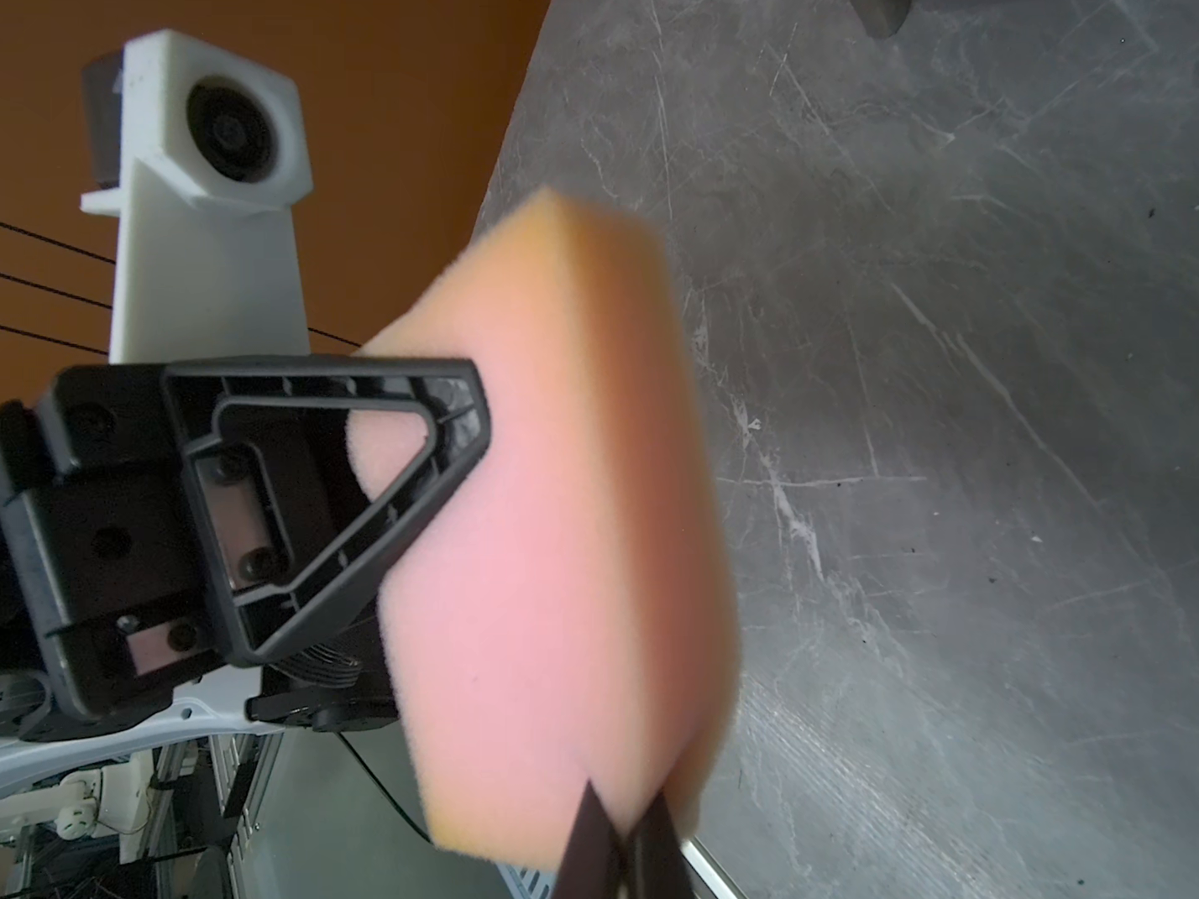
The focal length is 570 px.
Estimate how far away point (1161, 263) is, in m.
0.205
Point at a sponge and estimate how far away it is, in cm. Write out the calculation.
Position in the image: (560, 596)
Endpoints: (484, 236), (592, 783)
Apparent size = sqrt((592 - 484)^2 + (783 - 236)^2) = 558 px
Real size ≈ 8.5 cm
Distance = focal length * real size / apparent size = 570 * 8.5 / 558 = 8.7 cm
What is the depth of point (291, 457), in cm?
13.0
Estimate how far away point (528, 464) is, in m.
0.094
